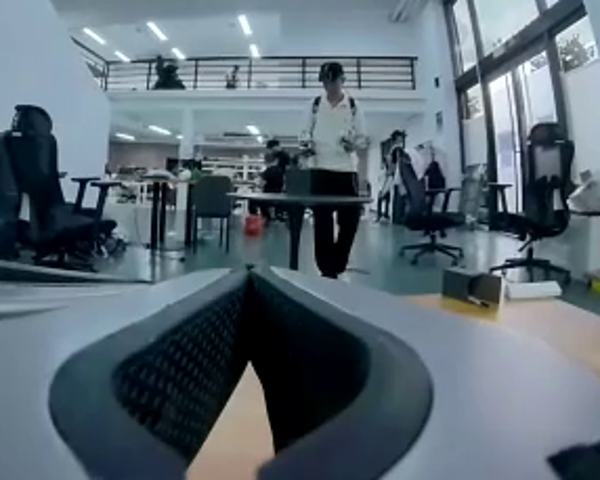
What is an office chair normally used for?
It is used for sitting on, usually while working at a desk.
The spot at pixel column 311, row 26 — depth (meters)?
about 5.85 m
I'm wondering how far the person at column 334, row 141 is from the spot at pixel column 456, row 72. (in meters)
about 4.67 m
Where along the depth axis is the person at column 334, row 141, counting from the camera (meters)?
about 2.15 m
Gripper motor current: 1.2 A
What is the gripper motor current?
The gripper motor current is 1.2 A.
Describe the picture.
Past the gripper's fingers, someone in a dark cap and a light top stands at a table in a bright, open room with black chairs, tall windows and a railed upper level.
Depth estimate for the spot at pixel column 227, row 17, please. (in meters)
about 5.41 m
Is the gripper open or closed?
The gripper's fingers meet at their tips, so it looks closed.
